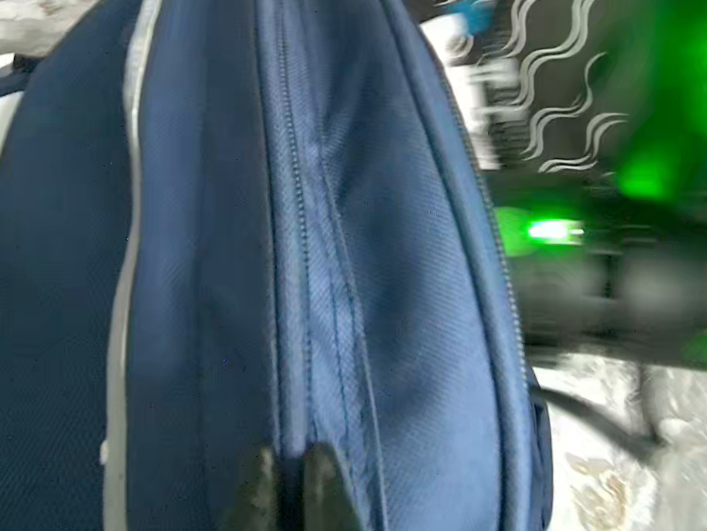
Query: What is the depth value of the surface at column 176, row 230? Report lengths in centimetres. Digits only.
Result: 11.6
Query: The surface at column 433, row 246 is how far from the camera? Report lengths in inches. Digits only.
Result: 4.4
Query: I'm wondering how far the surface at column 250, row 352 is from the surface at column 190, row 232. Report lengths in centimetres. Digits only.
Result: 3.5
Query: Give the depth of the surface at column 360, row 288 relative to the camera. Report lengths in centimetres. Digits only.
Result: 10.8
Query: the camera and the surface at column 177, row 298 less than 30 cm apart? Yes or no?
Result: yes
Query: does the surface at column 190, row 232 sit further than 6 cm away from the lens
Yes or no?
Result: yes
